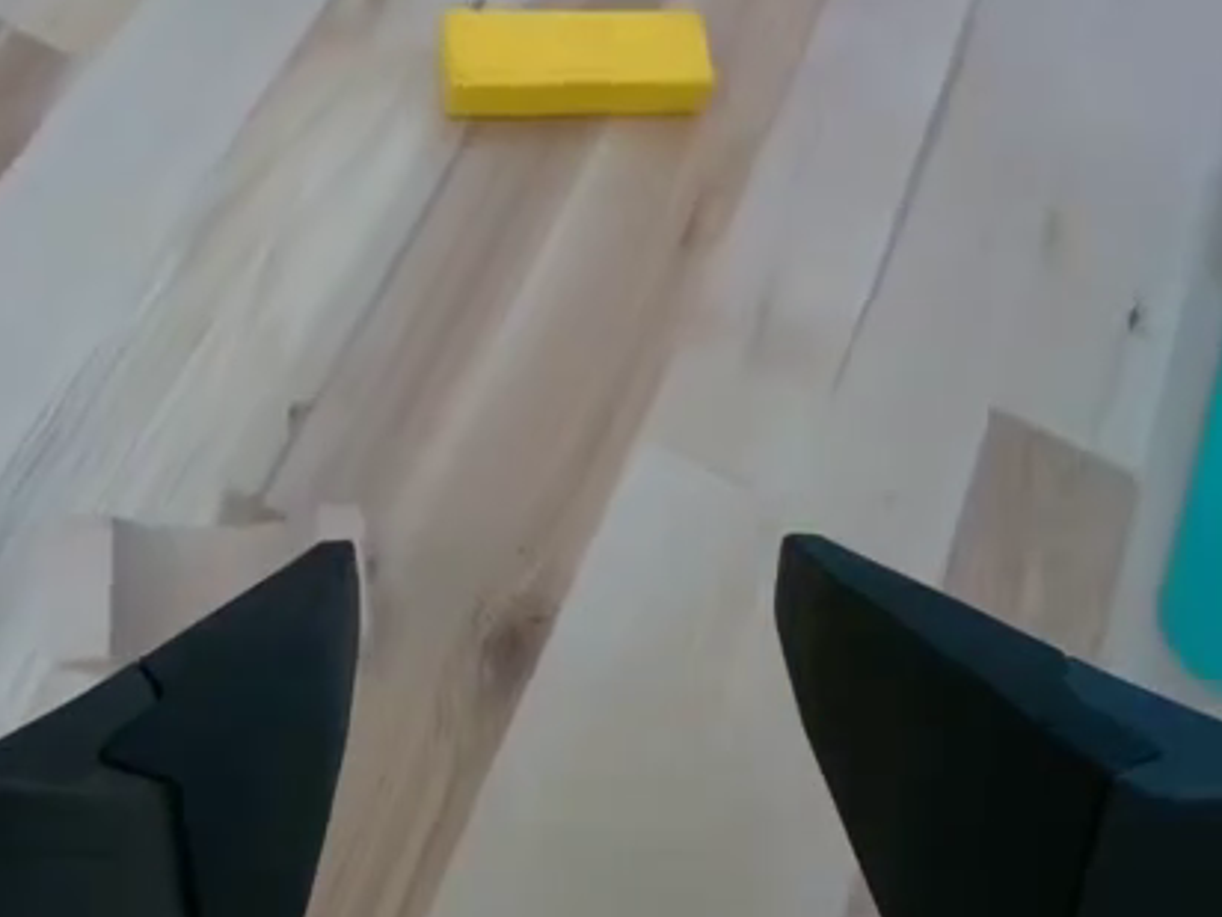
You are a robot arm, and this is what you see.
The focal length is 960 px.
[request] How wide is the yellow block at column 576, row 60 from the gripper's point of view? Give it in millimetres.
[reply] about 30 millimetres
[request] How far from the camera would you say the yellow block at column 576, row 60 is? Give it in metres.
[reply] about 0.263 metres
